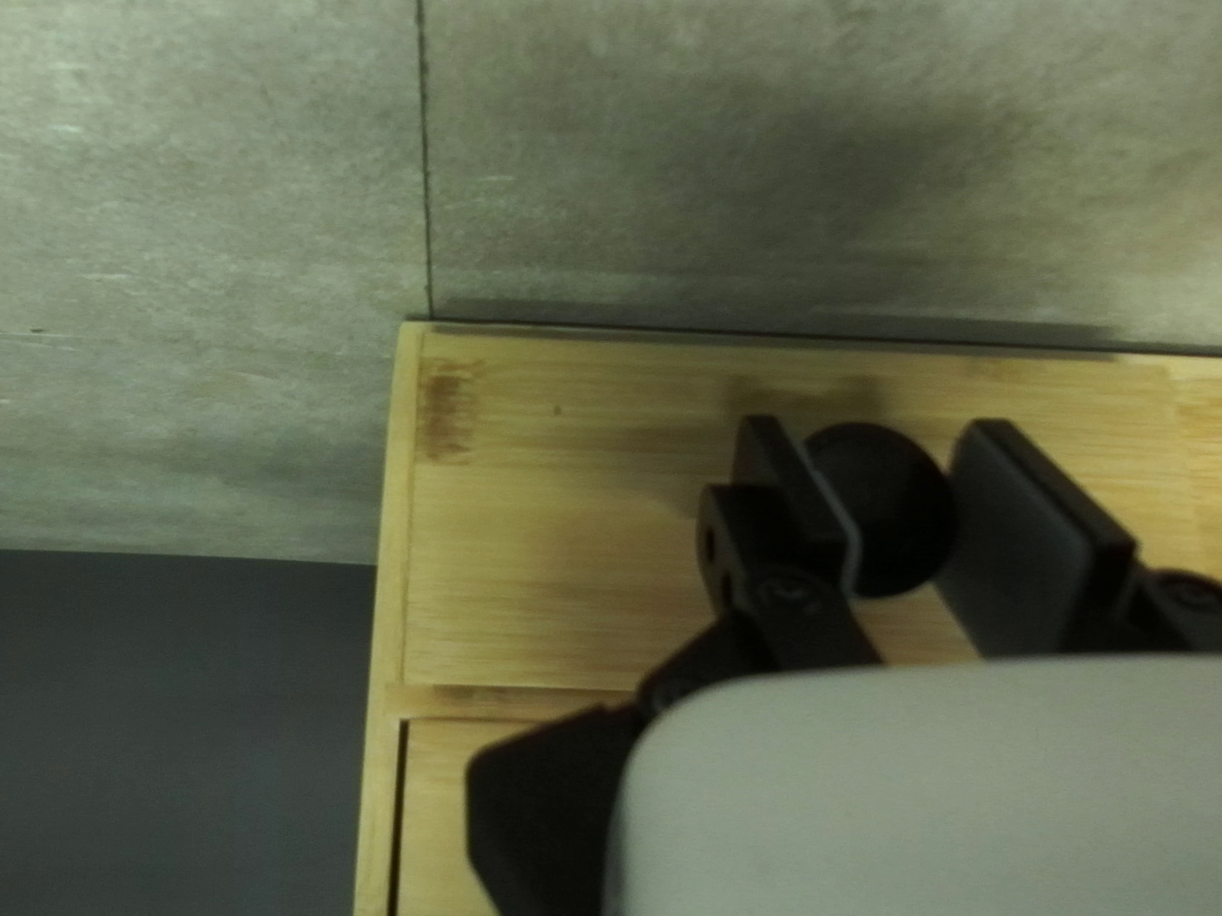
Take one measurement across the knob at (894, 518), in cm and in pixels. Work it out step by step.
Real size: about 2.9 cm
Endpoints: (862, 422), (917, 585)
Size in pixels = sqrt((917 - 862)^2 + (585 - 422)^2) = 172 px
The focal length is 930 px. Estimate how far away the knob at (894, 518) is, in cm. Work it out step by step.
Depth = focal length * real size / size in pixels = 930 * 2.9 / 172 = 15.7 cm
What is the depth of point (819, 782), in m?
0.071
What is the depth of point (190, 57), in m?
0.131
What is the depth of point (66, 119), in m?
0.145
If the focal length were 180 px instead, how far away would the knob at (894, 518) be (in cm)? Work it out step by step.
Depth = focal length * real size / size in pixels = 180 * 2.9 / 172 = 3.0 cm
